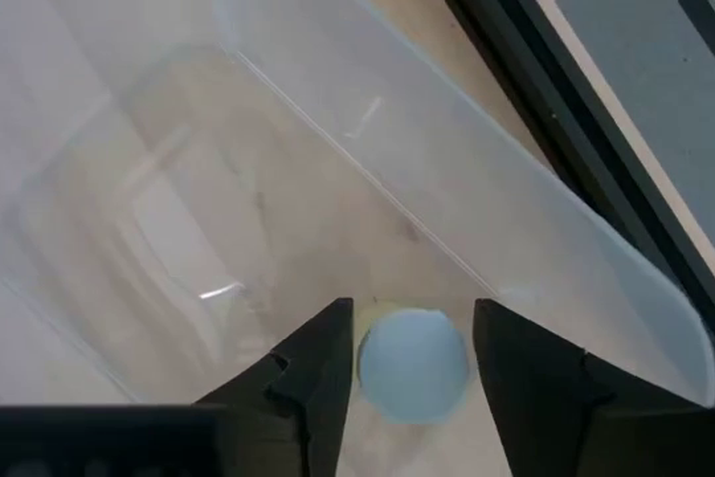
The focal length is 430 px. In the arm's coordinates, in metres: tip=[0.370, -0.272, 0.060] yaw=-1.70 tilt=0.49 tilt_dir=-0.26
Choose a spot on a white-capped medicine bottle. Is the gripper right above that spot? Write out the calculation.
White-capped medicine bottle: at (412, 367)
Spot straight below the gripper: (421, 314)
Offset right in the image ≈ -0.005 m
Offset up in the image ≈ -0.011 m
Image right, in the arm's axes = (cos(yaw), sin(yaw)) = (cos(-1.70), sin(-1.70)) = (-0.129, -0.992)
Image up, in the arm's axes = (-sin(yaw), cos(yaw)) = (0.992, -0.129)
Move = offset right · image right + offset up · image up = -0.005 · (-0.129, -0.992) + (-0.011) · (0.992, -0.129) = (-0.010, 0.006) m
New position = tip + move = (0.370, -0.272) + (-0.010, 0.006) = (0.360, -0.266) m
Length of the move = √((-0.010)² + 0.006²) = 0.012 m
Lined up (within 0.02 m)? 0.012 < 0.02, so yes
